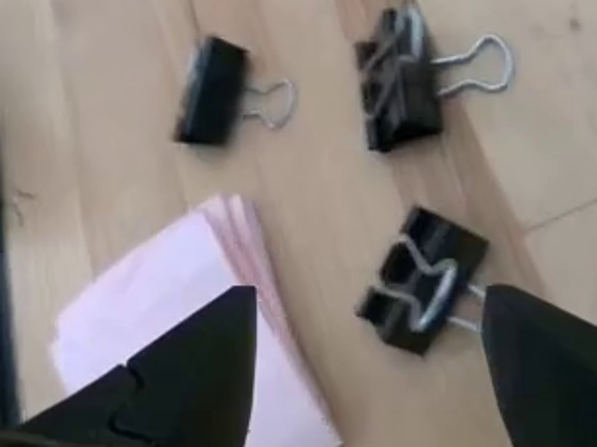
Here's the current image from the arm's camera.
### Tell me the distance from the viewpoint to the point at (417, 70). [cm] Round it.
~16 centimetres

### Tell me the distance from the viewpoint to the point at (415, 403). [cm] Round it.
~15 centimetres

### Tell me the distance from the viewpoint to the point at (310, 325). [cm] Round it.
~17 centimetres

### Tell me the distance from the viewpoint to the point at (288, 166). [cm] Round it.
~19 centimetres

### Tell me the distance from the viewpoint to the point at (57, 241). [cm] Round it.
~23 centimetres

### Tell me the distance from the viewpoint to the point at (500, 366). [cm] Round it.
~10 centimetres

